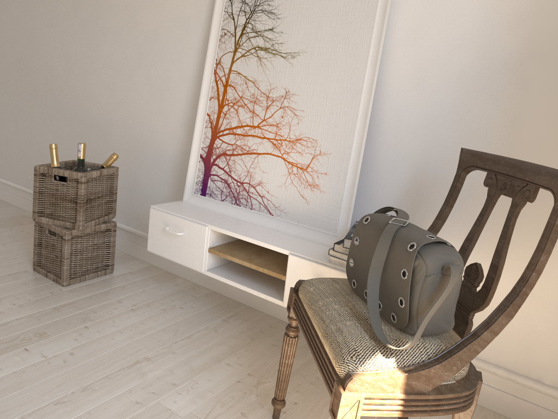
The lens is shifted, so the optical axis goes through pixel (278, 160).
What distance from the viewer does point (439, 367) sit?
39.7 inches

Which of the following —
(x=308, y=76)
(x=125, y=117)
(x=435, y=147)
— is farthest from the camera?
(x=125, y=117)

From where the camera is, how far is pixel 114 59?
8.95 ft

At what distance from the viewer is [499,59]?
159cm

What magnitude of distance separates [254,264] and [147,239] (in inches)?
40.3

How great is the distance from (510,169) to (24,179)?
3182 millimetres

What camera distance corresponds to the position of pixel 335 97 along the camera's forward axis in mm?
1838

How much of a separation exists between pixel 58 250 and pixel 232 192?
2.95 feet

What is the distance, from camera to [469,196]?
5.47 feet

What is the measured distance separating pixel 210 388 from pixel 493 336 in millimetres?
973

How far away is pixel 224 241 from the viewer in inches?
79.6

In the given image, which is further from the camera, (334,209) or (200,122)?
(200,122)

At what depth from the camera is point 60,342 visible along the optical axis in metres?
1.78

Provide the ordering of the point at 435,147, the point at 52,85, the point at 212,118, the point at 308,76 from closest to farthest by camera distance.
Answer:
1. the point at 435,147
2. the point at 308,76
3. the point at 212,118
4. the point at 52,85

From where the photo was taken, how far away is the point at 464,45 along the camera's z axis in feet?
5.41

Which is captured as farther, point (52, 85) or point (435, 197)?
point (52, 85)

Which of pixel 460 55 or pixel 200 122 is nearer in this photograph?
pixel 460 55

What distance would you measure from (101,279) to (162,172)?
0.61 m

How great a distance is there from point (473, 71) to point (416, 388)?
3.52ft

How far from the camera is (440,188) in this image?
5.65 ft

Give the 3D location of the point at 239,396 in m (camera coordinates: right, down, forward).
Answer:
(-0.13, 0.77, 1.58)

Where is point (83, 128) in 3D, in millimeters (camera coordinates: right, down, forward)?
(-1192, -198, 2933)

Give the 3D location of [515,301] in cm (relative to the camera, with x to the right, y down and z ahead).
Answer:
(51, 30, 104)
